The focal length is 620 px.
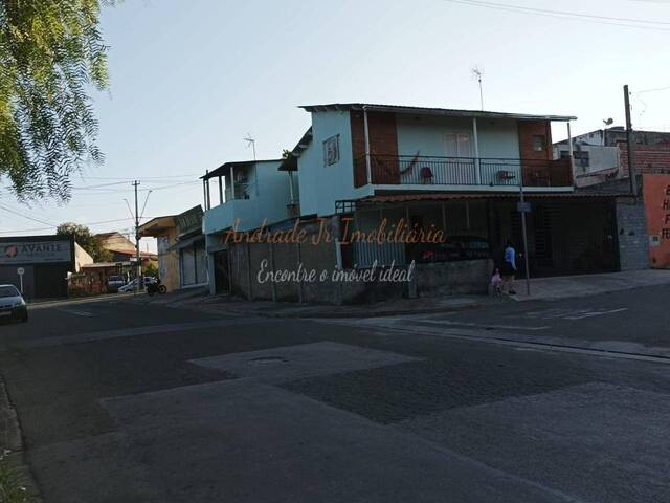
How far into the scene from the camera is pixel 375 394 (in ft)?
23.5

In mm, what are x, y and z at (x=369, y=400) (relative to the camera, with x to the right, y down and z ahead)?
(380, 1665, 6883)

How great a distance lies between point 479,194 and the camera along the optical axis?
72.4ft

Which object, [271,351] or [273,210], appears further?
[273,210]

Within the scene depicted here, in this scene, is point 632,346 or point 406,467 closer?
point 406,467

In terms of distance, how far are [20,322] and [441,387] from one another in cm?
1963

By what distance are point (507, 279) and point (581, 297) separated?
2.10 metres

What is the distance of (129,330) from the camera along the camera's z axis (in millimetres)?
16188

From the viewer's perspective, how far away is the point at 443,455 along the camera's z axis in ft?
16.2

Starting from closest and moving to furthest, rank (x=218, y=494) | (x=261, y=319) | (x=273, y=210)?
(x=218, y=494)
(x=261, y=319)
(x=273, y=210)

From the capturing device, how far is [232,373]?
8.97 m

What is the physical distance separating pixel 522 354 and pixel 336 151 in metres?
16.4

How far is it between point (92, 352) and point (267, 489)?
8.98 m

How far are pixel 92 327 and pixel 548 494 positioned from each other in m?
16.2

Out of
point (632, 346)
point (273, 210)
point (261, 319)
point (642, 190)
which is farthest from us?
point (273, 210)

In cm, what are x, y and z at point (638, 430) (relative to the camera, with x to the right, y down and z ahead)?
(270, 159, 550)

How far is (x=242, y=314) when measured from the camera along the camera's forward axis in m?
21.2

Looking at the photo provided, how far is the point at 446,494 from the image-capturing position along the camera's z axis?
13.5ft

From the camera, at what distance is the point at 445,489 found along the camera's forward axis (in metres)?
4.20

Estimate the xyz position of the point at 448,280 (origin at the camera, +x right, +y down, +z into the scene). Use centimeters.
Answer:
(352, 89, 1912)

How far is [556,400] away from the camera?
21.6 ft

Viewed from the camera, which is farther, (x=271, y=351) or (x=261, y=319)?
(x=261, y=319)

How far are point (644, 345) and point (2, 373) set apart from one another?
1073 cm
